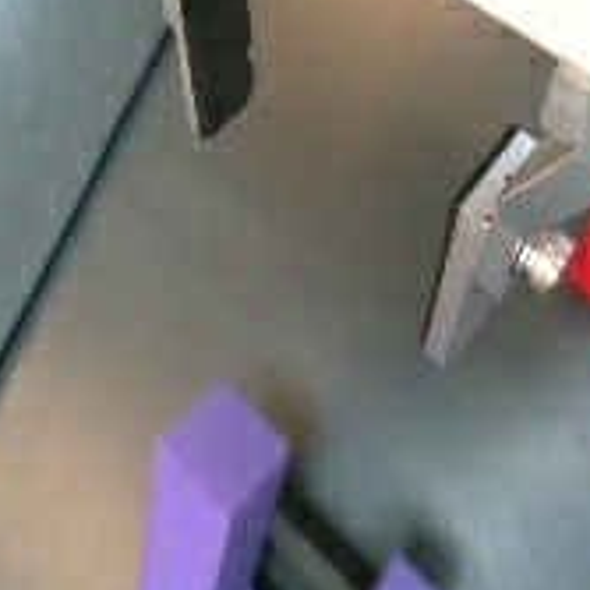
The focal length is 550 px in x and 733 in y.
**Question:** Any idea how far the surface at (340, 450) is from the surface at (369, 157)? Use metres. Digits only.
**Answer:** 0.102

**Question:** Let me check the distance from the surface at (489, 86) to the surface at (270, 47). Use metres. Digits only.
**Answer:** 0.108

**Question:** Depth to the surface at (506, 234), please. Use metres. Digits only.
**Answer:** 0.098

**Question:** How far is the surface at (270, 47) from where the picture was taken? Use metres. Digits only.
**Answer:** 0.283

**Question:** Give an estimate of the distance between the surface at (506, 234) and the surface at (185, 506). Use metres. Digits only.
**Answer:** 0.111

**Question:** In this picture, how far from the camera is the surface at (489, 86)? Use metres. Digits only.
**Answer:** 0.248

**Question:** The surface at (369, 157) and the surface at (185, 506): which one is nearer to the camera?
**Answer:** surface at (185, 506)

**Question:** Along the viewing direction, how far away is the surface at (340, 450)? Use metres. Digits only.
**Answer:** 0.240

